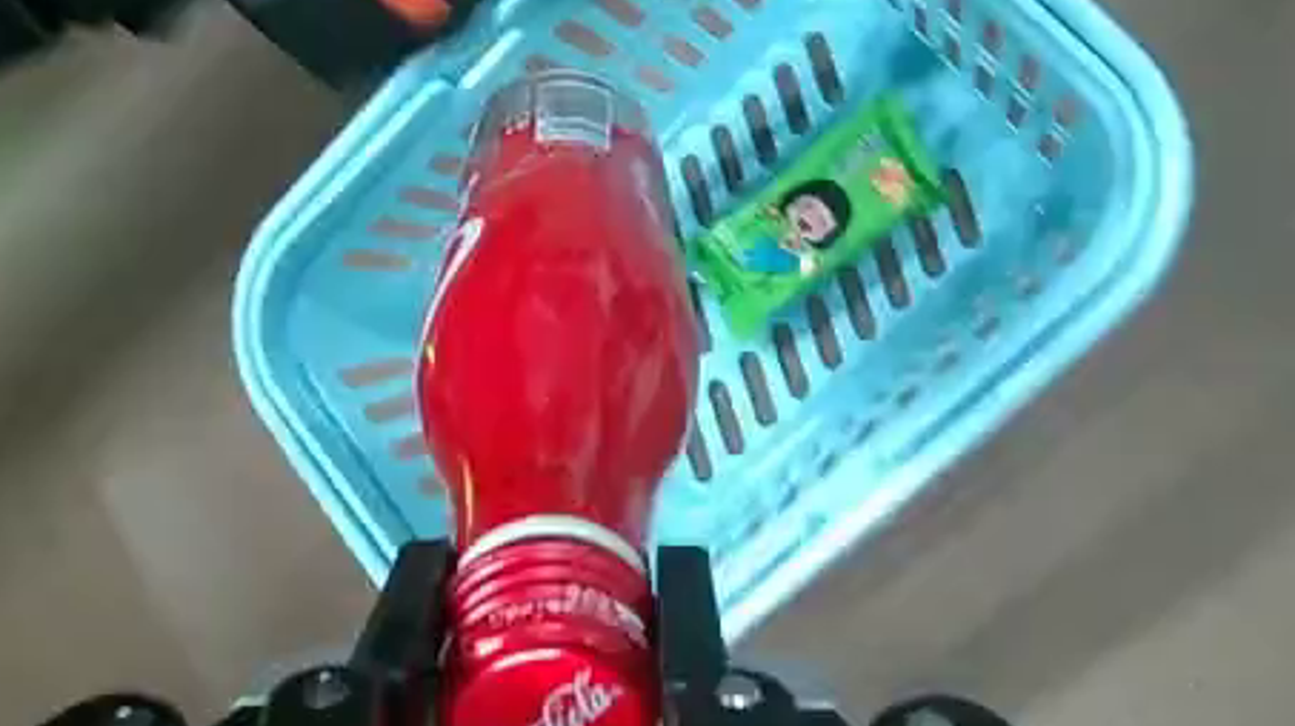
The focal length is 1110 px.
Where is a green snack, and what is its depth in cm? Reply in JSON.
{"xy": [861, 175], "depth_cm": 50.5}
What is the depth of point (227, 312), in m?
0.673
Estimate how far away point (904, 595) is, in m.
0.522
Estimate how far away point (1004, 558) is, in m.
0.507
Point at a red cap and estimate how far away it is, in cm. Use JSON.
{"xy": [550, 704], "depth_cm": 12.9}
